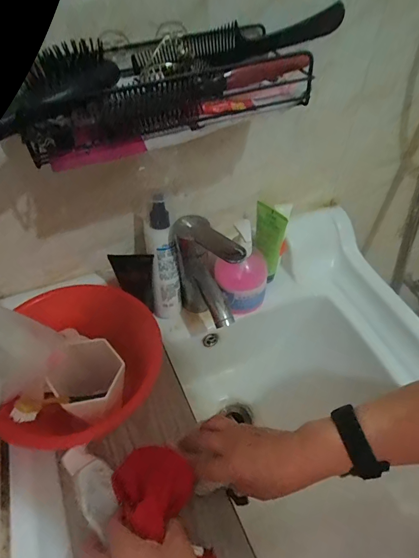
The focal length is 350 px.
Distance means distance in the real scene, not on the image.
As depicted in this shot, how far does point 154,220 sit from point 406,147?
440mm

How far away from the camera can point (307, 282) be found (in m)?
0.60

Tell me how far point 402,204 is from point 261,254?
1.299 feet

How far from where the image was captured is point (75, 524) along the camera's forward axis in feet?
1.26

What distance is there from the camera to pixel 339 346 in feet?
1.86

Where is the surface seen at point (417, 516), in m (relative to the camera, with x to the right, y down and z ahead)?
(0.240, 0.274, 0.408)

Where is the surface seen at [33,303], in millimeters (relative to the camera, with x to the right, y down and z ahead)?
(-250, 35, 503)

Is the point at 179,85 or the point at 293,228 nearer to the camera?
the point at 179,85

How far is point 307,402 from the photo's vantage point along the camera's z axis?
58.1cm

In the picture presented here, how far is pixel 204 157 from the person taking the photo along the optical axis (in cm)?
47.2

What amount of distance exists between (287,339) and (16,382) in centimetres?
40.7

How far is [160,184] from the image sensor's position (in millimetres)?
471

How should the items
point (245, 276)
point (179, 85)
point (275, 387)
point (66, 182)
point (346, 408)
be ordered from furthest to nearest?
point (275, 387) > point (245, 276) > point (66, 182) > point (346, 408) > point (179, 85)

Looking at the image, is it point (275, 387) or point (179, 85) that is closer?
point (179, 85)

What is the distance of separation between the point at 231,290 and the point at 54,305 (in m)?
0.26

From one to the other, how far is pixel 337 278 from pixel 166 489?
1.341ft

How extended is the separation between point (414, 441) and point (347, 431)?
0.193ft

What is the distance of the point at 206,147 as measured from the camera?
18.10 inches

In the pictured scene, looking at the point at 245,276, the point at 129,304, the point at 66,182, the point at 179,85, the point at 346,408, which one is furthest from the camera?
the point at 245,276

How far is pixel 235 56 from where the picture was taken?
0.39 m

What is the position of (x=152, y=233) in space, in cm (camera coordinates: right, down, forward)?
(-7.9, -6.2, 48.4)

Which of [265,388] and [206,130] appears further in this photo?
[265,388]

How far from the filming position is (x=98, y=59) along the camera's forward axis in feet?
1.01
